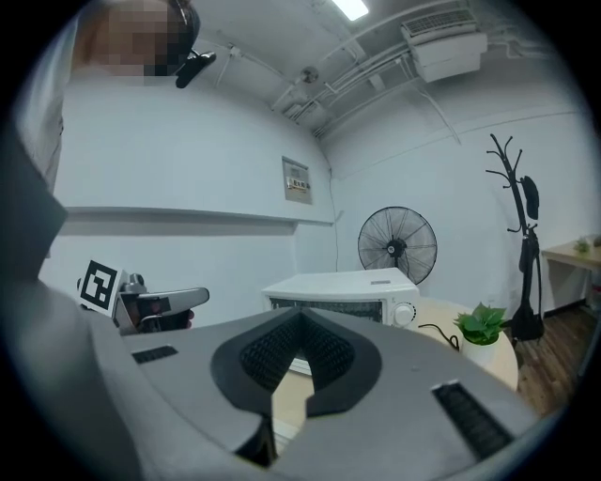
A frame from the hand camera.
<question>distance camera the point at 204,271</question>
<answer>99.2cm</answer>
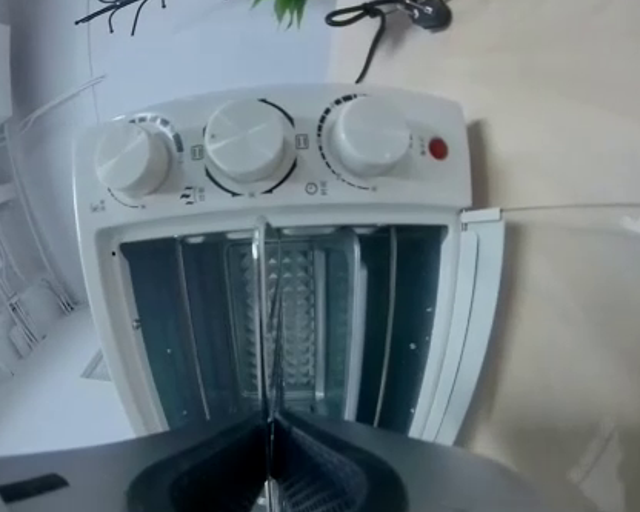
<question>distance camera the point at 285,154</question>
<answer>12.0cm</answer>
